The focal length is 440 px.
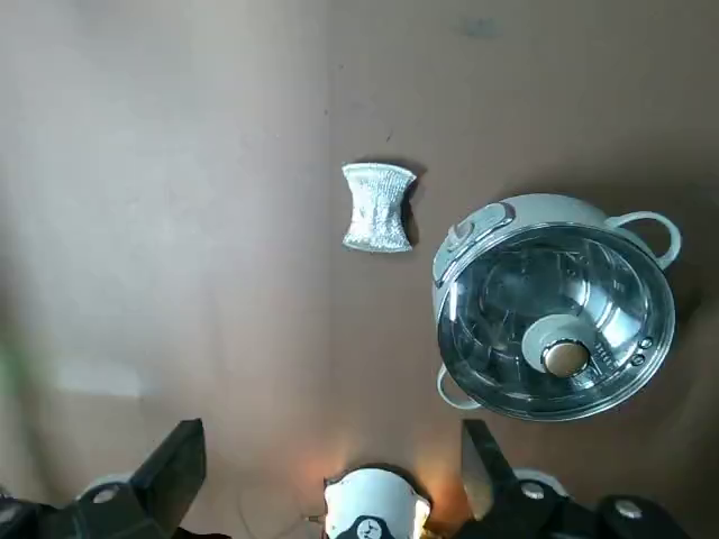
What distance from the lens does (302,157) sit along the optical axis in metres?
0.58

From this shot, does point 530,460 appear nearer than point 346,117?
No

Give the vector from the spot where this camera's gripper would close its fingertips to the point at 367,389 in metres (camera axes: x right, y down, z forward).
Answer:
(0.020, 0.135, 0.544)

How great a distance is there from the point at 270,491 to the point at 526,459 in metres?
0.47

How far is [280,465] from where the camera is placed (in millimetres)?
795

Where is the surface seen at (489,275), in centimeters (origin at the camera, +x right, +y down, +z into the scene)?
(17.0, 0.6, 57.6)

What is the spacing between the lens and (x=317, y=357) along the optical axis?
0.69 meters

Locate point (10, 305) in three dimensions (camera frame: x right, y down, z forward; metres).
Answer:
(-0.612, 0.061, 0.754)

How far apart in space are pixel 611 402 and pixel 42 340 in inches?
35.45

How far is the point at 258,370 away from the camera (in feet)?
2.36

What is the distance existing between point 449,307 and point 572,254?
167 millimetres

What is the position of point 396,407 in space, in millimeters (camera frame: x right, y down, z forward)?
(57, 220, 704)

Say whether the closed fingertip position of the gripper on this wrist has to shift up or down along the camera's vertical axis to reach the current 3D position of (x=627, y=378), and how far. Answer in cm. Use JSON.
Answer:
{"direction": "down", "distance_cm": 6.2}

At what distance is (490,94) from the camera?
51.3cm

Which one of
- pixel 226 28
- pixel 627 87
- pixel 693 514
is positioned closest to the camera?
pixel 627 87

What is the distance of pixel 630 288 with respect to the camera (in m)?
0.46

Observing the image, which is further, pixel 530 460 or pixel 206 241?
pixel 530 460

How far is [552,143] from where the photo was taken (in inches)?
20.55

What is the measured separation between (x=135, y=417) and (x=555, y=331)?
0.76 meters

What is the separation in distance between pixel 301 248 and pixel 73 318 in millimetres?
440

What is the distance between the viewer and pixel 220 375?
0.74 meters

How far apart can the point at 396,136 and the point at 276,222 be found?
0.670ft

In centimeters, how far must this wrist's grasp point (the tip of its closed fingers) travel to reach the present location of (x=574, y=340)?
33.6

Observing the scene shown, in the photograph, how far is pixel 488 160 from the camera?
0.54 m

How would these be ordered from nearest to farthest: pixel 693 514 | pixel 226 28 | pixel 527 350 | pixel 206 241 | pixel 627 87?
1. pixel 527 350
2. pixel 627 87
3. pixel 226 28
4. pixel 206 241
5. pixel 693 514

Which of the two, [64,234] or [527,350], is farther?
[64,234]

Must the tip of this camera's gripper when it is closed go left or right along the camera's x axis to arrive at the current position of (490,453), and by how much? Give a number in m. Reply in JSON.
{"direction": "right", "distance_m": 0.043}
